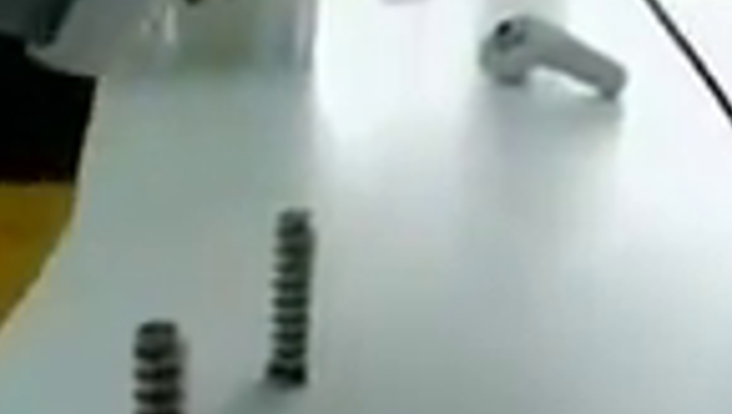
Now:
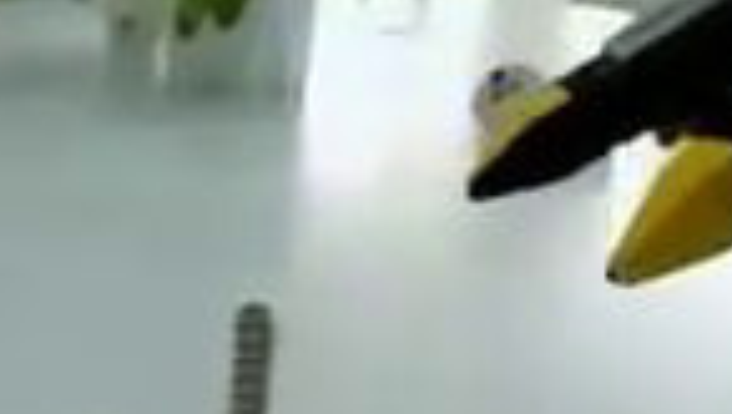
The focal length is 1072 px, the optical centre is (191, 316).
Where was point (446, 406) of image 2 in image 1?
[476, 323]
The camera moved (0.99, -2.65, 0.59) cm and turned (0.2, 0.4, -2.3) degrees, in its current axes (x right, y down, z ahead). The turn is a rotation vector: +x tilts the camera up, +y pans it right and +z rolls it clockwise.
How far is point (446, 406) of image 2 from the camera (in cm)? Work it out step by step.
Same point in image 1: (476, 323)
Lens distortion: too large to triangulate
Depth ≈ 40.6 cm
